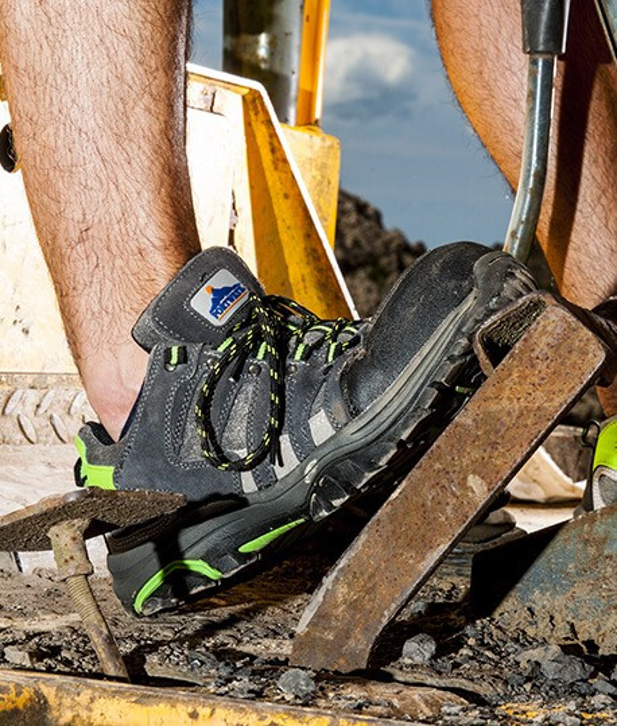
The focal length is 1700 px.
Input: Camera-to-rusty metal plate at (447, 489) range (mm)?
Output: 922 mm
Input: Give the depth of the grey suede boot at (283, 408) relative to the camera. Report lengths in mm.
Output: 1006 mm
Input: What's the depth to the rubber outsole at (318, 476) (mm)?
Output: 986 mm
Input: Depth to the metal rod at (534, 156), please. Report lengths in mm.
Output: 1175 mm
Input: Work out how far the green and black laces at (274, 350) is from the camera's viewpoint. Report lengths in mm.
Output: 1011 mm
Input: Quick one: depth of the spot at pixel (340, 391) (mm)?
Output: 996 mm
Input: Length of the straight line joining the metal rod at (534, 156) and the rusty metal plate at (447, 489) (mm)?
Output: 339 mm
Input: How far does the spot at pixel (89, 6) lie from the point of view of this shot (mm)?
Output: 1046 mm
